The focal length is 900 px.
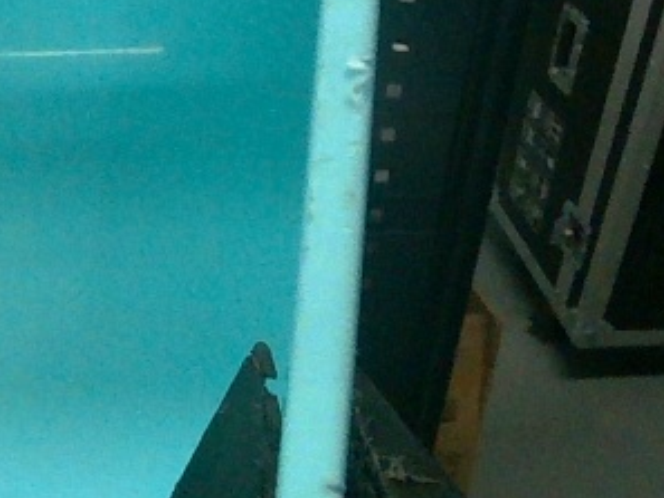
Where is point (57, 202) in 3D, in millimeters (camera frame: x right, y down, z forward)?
(-52, -9, 165)

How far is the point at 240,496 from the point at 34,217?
0.337 feet

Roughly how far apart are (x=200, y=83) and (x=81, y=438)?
7.0cm

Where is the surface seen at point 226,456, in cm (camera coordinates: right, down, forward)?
(-1.0, 1.9, 8.2)

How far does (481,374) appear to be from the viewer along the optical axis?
111.0cm

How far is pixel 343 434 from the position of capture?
73 mm

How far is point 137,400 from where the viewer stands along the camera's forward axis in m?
0.153

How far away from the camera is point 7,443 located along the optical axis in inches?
5.96

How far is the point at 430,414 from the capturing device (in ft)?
3.125

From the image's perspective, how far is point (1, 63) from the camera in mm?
172

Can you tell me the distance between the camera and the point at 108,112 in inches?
6.72

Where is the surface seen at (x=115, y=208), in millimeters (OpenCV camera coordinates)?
(-40, -7, 164)

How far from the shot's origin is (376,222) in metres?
0.781

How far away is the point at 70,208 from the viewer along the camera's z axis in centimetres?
16.5
